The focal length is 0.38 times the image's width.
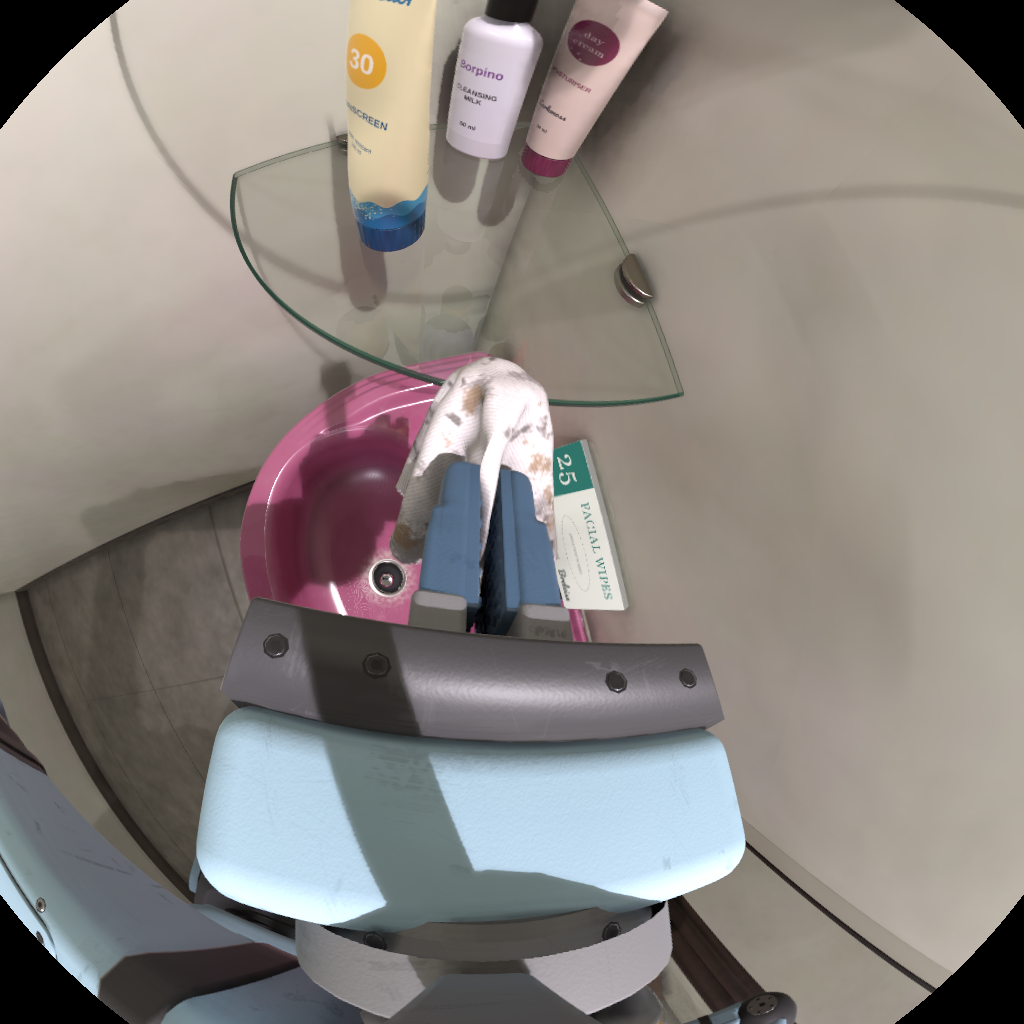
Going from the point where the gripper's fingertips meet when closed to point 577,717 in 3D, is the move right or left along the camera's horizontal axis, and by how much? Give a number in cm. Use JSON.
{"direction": "right", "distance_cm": 2.3}

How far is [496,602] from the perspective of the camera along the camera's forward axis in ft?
0.29

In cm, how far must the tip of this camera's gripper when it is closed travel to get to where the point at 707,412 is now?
13.2

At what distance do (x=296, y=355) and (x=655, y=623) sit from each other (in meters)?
0.52

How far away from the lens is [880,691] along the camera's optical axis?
97mm

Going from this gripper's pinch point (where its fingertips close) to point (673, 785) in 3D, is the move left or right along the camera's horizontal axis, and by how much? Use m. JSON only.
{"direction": "right", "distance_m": 0.039}

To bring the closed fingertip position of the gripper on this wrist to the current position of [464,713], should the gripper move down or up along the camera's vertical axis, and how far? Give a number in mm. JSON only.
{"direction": "down", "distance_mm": 33}

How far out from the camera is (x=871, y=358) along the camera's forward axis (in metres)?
0.08

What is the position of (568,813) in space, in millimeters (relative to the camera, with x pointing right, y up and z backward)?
(8, -45, -45)

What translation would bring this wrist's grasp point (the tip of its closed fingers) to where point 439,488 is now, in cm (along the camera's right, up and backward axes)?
(-1.5, 0.8, -0.7)

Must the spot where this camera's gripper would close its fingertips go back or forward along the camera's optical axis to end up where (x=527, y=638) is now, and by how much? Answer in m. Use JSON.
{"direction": "back", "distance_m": 0.061}

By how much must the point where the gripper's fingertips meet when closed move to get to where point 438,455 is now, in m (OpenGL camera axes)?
(-0.014, 0.019, -0.001)

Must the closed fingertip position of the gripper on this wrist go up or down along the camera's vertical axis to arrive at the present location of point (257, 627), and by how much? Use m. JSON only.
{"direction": "down", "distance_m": 0.021}

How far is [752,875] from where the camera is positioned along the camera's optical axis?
0.79 m

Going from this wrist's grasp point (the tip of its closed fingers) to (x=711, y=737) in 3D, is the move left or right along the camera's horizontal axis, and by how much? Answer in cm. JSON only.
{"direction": "right", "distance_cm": 5.1}

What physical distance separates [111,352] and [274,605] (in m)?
0.43

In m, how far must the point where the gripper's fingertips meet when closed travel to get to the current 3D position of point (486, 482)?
0.02

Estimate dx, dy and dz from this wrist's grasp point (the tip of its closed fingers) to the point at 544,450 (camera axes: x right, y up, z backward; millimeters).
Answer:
(23, 21, -6)

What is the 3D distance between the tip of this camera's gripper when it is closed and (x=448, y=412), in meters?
0.04

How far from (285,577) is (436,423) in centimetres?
41.4
